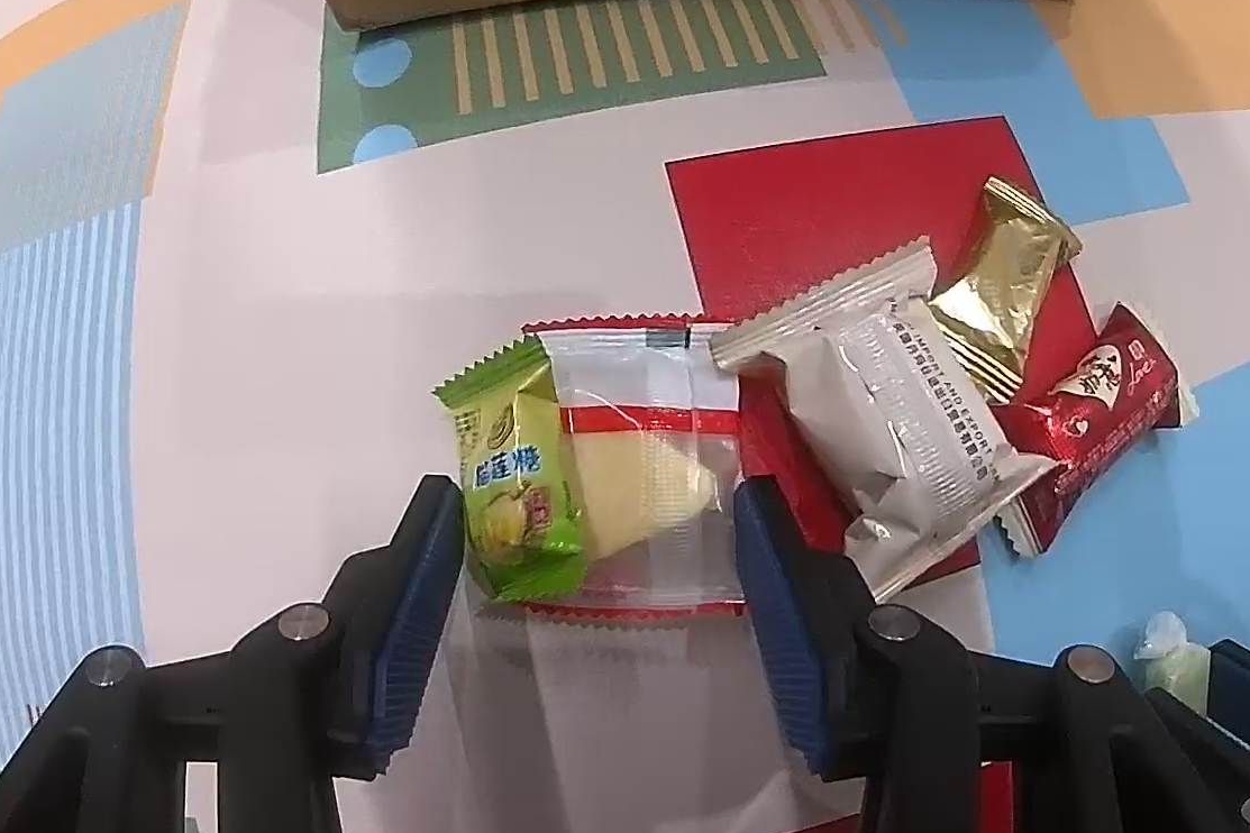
How far is the green packet @ (521,504) from the white packet @ (901,428)? [meters] Format: JSON

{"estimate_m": 0.064}

From the camera, how far is the green packet @ (521,504)? [meters] Format: JSON

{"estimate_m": 0.109}

How long is the green packet @ (521,504), as best you can tell? [meters] Format: JSON

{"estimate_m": 0.044}

